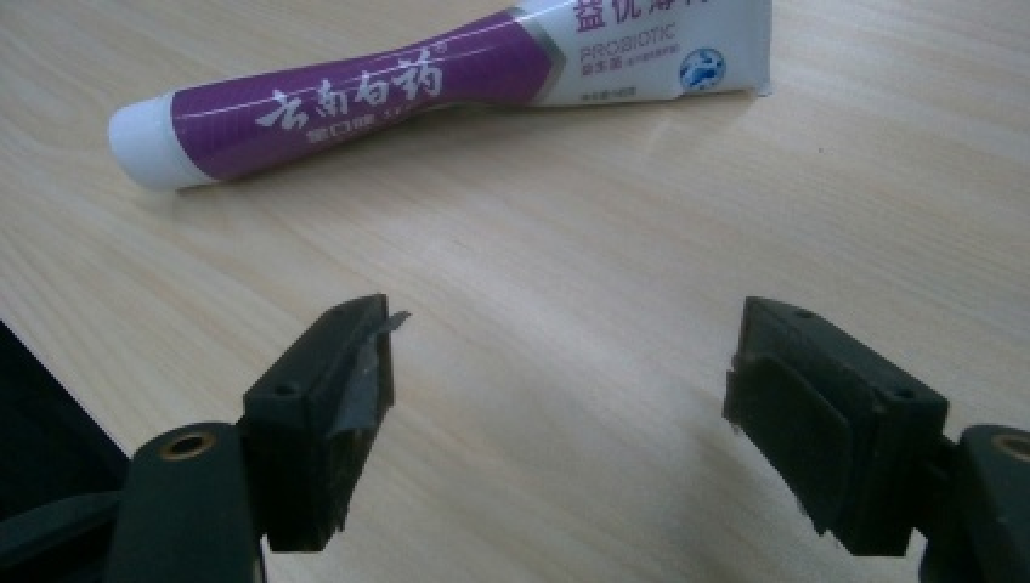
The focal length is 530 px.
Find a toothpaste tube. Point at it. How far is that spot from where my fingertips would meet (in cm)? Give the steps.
Where the fingertips would meet: pixel (555, 322), depth ≈ 11.2 cm
Toothpaste tube: pixel (462, 78), depth ≈ 14.3 cm
Forward = object depth - fingertip depth = 14.3 - 11.2 = 3.1 cm
Right of the fingertips ≈ -2.3 cm
Down from the fingertips ≈ -6.4 cm
Distance = √(forward² + right² + down²) = √(3.1² + (-2.3)² + (-6.4)²) = 7.5 cm
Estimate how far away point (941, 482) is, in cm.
6.2
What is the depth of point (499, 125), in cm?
17.1
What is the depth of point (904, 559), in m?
0.085
